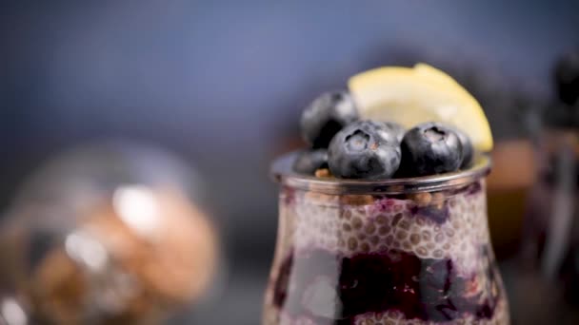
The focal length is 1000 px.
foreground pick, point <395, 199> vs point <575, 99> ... point <395, 199>
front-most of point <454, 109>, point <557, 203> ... point <454, 109>
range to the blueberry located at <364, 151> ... 231 mm
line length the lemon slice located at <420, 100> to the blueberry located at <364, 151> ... 34 mm
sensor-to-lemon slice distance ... 258 mm
